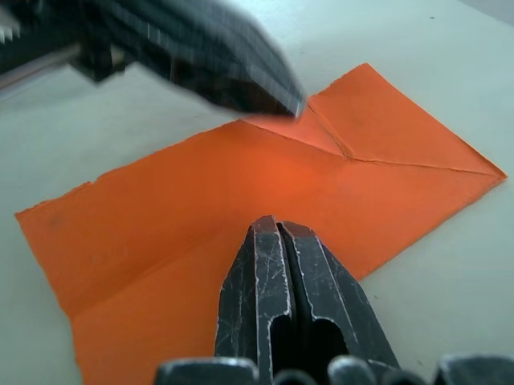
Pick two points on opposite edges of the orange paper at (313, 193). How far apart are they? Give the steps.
Actual size ≈ 16.1 cm
Edge pixels: (64, 308), (449, 131)
Apparent size = sqrt((449 - 64)^2 + (308 - 131)^2) = 424 px
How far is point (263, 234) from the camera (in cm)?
7.8
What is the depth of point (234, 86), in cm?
10.0
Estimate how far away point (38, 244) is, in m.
0.104
